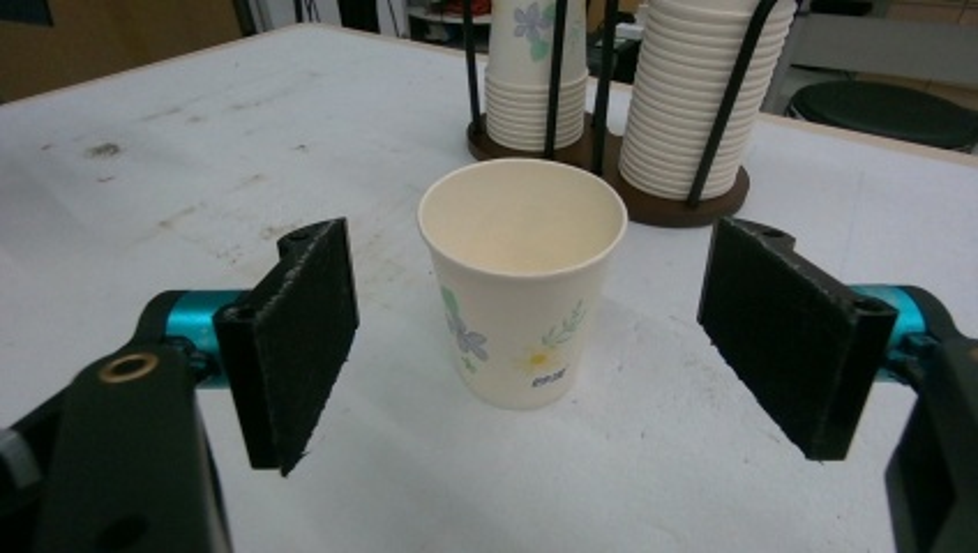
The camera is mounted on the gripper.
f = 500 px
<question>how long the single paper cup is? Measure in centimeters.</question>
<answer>9.1</answer>
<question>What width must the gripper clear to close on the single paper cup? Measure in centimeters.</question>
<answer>5.9</answer>
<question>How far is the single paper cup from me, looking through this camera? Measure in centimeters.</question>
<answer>14.7</answer>
